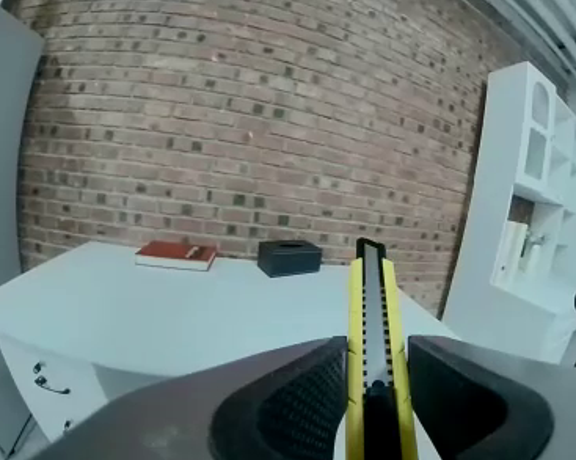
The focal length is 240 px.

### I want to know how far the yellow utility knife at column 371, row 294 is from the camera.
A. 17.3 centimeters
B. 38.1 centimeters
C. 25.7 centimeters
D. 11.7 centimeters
D

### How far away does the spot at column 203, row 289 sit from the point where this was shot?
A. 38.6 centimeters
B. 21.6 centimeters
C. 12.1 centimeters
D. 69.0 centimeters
D

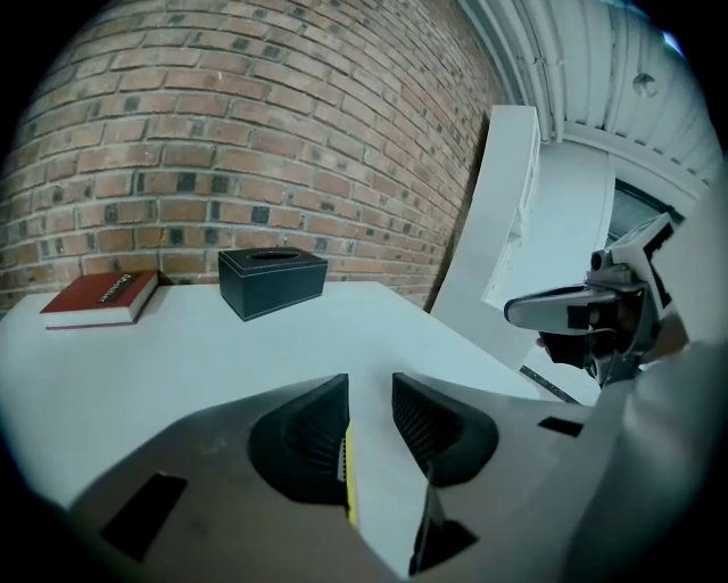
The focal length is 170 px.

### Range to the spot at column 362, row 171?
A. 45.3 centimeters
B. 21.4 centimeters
A

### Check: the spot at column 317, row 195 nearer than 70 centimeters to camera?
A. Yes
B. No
A

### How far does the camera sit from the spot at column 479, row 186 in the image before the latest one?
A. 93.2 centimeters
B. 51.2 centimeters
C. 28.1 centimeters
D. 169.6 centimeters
A

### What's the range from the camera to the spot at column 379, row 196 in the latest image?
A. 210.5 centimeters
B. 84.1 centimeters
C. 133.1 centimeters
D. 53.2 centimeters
D

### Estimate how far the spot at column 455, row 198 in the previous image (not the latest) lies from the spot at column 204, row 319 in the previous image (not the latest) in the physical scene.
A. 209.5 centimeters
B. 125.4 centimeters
B

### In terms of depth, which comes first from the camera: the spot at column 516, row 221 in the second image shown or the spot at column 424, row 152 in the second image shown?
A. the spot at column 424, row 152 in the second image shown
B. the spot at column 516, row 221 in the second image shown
A

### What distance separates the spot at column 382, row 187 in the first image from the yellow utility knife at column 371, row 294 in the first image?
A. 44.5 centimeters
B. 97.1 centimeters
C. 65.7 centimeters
B

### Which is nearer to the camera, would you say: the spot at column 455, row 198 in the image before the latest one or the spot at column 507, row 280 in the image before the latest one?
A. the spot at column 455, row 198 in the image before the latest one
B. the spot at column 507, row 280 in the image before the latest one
B

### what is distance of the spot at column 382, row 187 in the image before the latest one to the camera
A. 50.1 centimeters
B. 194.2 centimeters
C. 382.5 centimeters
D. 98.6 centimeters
D

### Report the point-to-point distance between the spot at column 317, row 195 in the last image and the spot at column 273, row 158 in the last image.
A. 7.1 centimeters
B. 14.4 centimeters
B

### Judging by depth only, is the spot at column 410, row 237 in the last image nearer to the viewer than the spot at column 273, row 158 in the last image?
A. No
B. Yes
A

